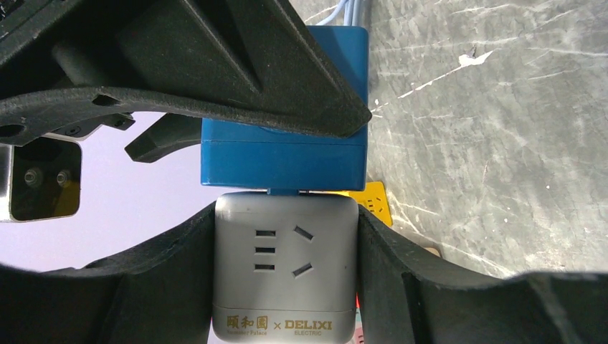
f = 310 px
So which is further, point 567,254 or point 71,255?

Point 71,255

What depth does the camera see point 436,211 at? Roughly is fine.

About 333 mm

does point 176,39 sit further than 200 mm away from the lens
True or false?

False

Is point 395,170 farther from the camera than point 171,294? True or false?

True

Is point 429,246 out past 200 mm from the camera? True or false?

True

